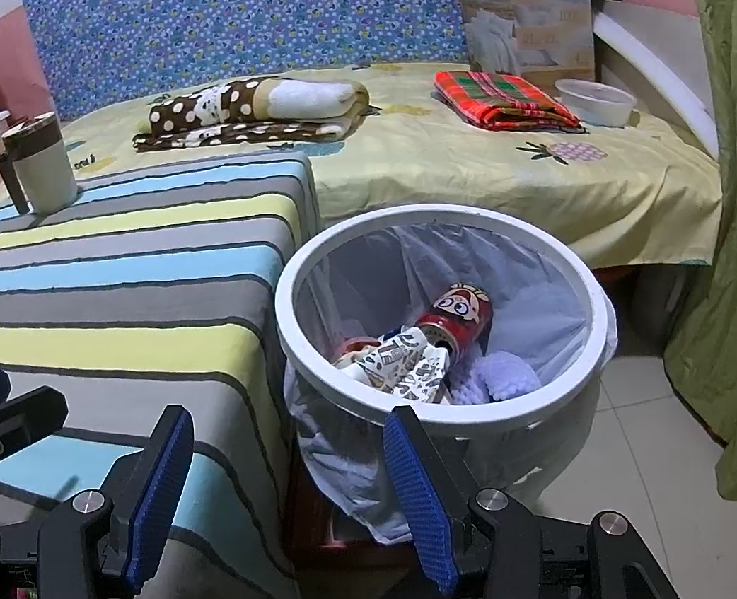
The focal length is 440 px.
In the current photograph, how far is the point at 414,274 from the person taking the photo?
16.56 inches

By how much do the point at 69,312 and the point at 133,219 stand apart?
0.540ft

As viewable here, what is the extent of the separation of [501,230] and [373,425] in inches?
8.72

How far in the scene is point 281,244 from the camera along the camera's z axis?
38.2cm

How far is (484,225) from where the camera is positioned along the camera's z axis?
0.384m

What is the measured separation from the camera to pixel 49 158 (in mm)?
444

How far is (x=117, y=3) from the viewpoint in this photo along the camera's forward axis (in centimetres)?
111.4

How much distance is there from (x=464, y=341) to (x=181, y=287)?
0.231m

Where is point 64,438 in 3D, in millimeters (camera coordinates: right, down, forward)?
(-177, 84, 204)

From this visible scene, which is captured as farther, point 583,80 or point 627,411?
point 583,80

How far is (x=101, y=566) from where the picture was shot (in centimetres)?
5.3

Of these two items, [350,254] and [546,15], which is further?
[546,15]

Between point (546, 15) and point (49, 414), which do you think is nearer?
point (49, 414)

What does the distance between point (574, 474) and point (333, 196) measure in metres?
0.649

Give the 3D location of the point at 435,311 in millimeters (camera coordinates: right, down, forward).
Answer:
(56, 10, 363)

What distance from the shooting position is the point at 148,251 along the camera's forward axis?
372 mm

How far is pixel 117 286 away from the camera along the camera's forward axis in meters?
0.328

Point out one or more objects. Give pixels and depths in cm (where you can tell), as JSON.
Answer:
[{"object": "folded red plaid cloth", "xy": [501, 98], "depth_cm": 87.9}, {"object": "clear plastic bowl", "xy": [596, 102]}, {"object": "crumpled patterned wrapper", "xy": [402, 370], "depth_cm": 32.1}, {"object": "quilt box", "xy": [529, 10], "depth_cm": 95.0}, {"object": "yellow bedspread", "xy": [508, 179], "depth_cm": 65.5}, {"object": "lavender fluffy ball", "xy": [508, 381], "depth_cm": 26.9}]
